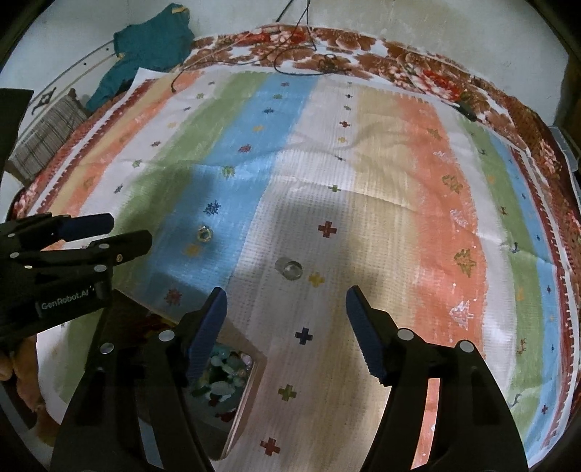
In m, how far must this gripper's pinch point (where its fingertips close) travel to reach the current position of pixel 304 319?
0.082

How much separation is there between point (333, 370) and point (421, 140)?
0.394 metres

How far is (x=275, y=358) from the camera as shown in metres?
0.183

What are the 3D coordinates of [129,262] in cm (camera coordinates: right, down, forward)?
(-19.6, 3.1, 22.1)

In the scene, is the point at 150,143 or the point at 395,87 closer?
the point at 150,143

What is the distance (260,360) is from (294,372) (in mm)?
33

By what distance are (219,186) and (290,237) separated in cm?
12.0

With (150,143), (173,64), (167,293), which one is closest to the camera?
(167,293)

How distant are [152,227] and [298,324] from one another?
8.39 inches

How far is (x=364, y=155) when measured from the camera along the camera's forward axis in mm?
299

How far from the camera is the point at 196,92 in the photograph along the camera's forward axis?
0.428 meters

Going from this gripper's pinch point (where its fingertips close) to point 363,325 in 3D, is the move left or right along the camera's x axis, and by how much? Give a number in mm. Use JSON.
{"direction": "right", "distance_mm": 32}

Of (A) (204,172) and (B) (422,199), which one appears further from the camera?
(A) (204,172)

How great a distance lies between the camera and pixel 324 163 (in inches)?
11.36

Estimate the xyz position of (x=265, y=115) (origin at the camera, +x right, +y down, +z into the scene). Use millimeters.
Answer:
(-44, -220, 360)

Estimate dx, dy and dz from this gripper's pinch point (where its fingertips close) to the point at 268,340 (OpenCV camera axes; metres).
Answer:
(-0.021, 0.059, 0.063)

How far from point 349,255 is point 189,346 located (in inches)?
7.46

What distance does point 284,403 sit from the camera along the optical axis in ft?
0.516

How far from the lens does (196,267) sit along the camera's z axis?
0.746ft

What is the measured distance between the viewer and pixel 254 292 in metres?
0.214

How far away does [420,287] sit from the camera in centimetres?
21.1

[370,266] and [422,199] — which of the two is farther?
[422,199]

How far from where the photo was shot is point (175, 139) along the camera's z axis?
1.107 feet

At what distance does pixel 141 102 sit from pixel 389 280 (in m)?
0.720

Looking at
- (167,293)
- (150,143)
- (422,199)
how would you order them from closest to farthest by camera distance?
(167,293), (422,199), (150,143)

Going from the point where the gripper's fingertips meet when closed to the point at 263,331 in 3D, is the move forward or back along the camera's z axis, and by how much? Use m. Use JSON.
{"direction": "forward", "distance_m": 0.066}

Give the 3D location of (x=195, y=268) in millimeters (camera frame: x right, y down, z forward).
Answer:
(-103, 34, 227)
